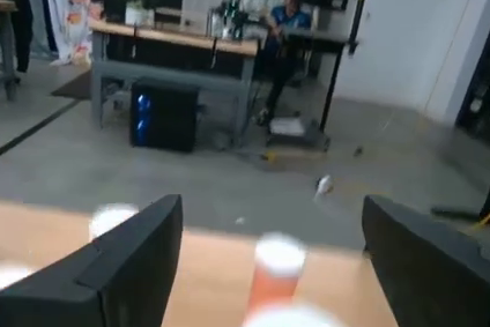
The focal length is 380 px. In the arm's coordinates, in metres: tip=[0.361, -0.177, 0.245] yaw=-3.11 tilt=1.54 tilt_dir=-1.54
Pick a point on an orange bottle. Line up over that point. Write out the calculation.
Orange bottle: pixel (280, 273)
Spot straight below the gripper: below the picture
Offset right in the picture: about 0.014 m
Offset up in the picture: about 0.057 m
Picture right, in the arm's axes = (cos(yaw), sin(yaw)) = (cos(-3.11), sin(-3.11)) = (-1.000, -0.032)
Picture up, in the arm's axes = (-sin(yaw), cos(yaw)) = (0.032, -1.000)
Move = offset right * picture right + offset up * picture up = 0.014 * (-1.000, -0.032) + 0.057 * (0.032, -1.000) = (-0.012, -0.057) m
Target = tip + move = (0.361, -0.177) + (-0.012, -0.057) = (0.349, -0.234) m
Distance to move = sqrt((-0.012)^2 + (-0.057)^2) = 0.058 m
Lined up already (within 0.02 m)? 0.058 >= 0.02, so no
